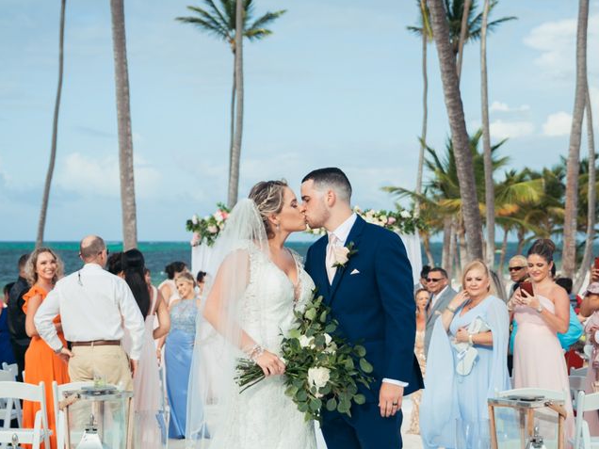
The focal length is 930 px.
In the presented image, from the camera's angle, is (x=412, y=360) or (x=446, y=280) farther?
(x=446, y=280)

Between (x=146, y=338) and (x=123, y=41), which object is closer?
(x=146, y=338)

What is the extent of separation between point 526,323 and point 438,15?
709 centimetres

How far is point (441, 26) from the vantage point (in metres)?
13.5

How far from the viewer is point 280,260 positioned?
16.9 feet

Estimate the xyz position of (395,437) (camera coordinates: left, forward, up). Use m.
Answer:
(-0.50, 4.84, -1.10)

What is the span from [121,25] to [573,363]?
9.40 m

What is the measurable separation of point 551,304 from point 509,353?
51.6 inches

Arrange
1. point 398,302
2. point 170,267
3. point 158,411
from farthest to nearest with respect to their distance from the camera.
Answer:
point 170,267, point 158,411, point 398,302

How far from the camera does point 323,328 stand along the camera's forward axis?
15.9ft

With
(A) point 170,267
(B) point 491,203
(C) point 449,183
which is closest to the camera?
(A) point 170,267

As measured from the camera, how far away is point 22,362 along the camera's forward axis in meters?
9.37

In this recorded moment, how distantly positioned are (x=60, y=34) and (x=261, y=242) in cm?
2372

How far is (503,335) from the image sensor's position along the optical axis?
7.38 metres

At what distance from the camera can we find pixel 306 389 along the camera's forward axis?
15.9ft

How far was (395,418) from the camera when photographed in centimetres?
486

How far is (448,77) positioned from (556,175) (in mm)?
31710

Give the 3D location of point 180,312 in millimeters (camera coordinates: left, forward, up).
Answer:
(1339, 10499, -985)

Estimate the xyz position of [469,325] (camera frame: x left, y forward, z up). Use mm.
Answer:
(-1367, 7514, -810)

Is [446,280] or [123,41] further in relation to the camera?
[123,41]

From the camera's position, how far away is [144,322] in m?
7.86

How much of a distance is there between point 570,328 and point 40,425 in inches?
173

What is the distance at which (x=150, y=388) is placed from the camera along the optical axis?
7999 millimetres
